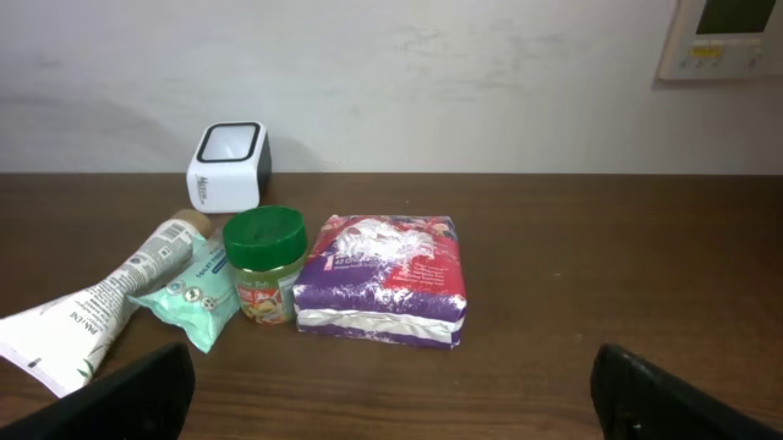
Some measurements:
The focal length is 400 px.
**To crop the tube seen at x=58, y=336 out of this picture while leaving the green lid in, which edge, right or left, should the crop come from?
A. right
B. left**
B

**Along the image's horizontal, which way should someone push the tube to move it toward the green lid, left or right?
A. right
B. left**
A

**Turn the image a quarter turn anticlockwise: which of the green lid or the tube is then nearer the right-hand edge?
A. the green lid
B. the tube**
B

**If the photo were a map with north at the top, would the green lid be south of the tube?
A. yes
B. no**
B

